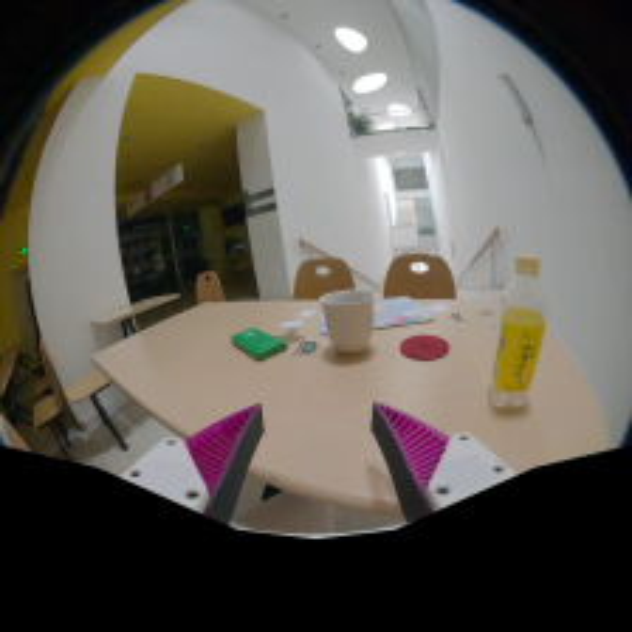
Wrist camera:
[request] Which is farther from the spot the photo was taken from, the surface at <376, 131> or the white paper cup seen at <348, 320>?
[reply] the surface at <376, 131>
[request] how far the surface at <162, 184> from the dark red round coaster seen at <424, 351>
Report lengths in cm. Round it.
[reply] around 425 cm
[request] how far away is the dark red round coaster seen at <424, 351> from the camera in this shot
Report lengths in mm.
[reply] around 372 mm
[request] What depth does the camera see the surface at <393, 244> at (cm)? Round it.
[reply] around 545 cm
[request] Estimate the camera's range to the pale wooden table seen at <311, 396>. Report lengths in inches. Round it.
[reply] around 12 in
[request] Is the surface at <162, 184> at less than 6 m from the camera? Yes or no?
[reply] yes
